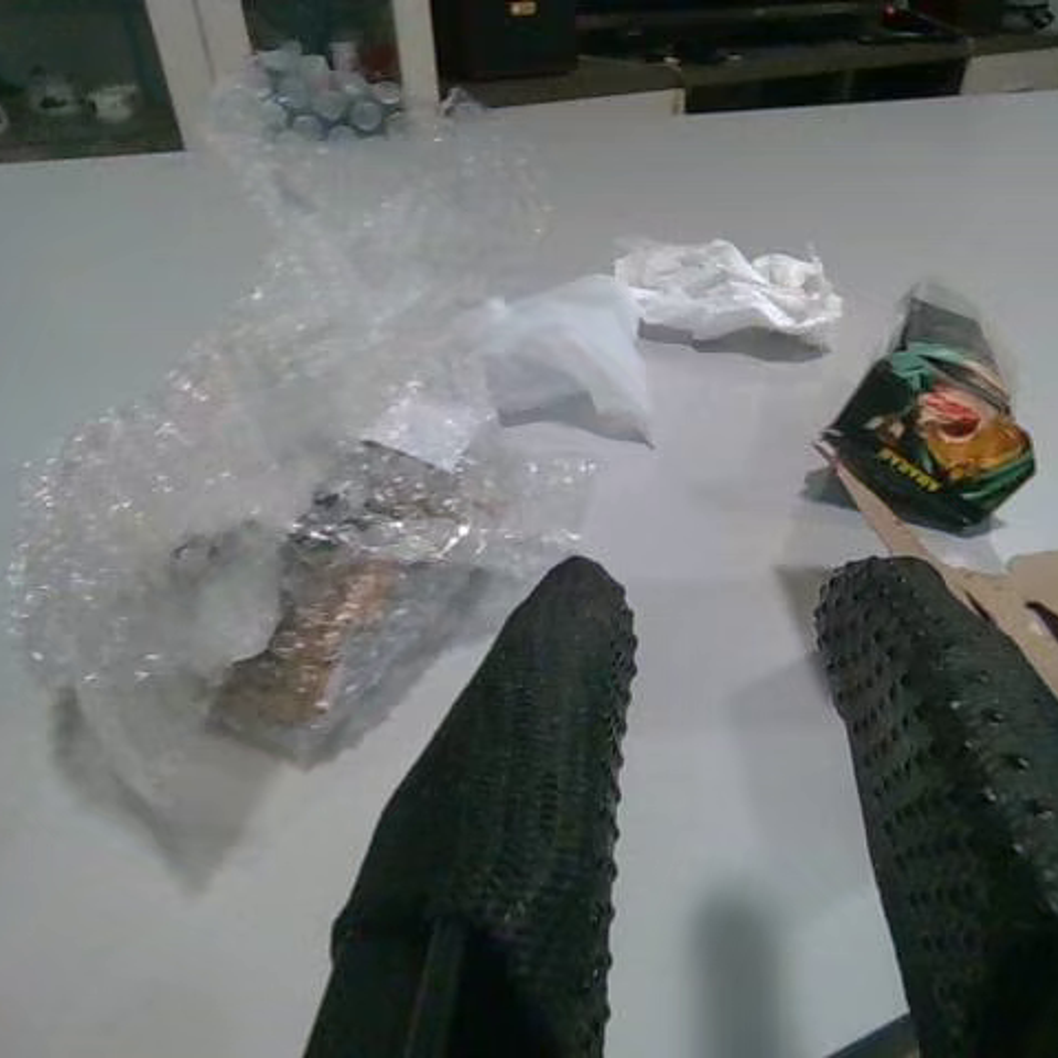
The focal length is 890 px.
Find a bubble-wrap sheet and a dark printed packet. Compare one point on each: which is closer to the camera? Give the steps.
Bubble-wrap sheet: pixel (276, 527), depth: about 18.0 cm
Dark printed packet: pixel (926, 430), depth: about 24.5 cm
Comparison: 18.0 < 24.5
Closer: bubble-wrap sheet
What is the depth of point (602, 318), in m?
0.30
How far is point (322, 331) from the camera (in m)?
0.20
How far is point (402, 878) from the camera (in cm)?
6.0
